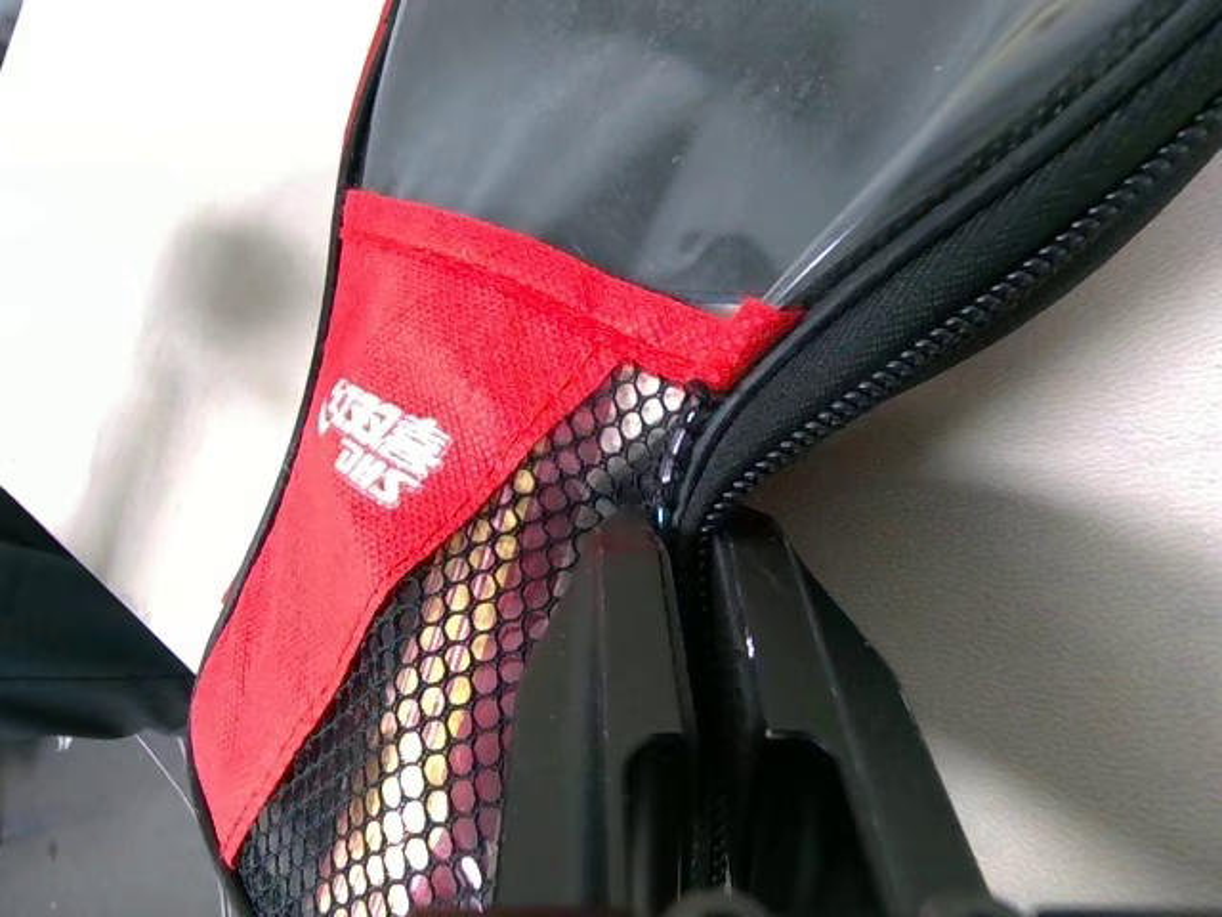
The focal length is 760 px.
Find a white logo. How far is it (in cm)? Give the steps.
Location: (392, 449)
Edges: (355, 486), (396, 406)
Span in the image = sqrt((396 - 355)^2 + (486 - 406)^2) = 90 px
Actual span ≈ 1.5 cm
Distance = focal length * actual span / span in the image = 760 * 1.5 / 90 = 12.7 cm
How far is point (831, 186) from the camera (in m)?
0.092
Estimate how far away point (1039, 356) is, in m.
0.094
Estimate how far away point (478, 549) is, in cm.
10.5
